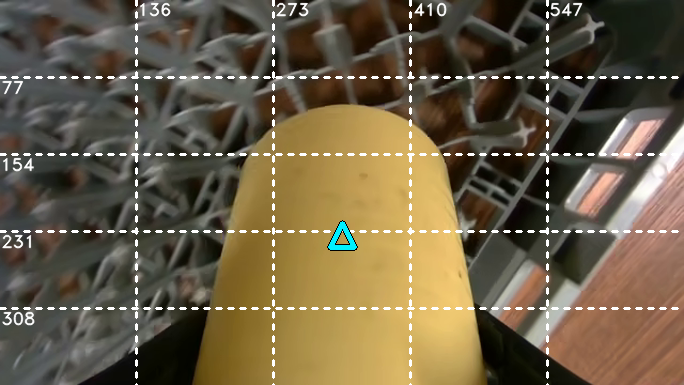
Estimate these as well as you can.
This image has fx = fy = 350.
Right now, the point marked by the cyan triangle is 3.6 centimeters from the gripper tips.
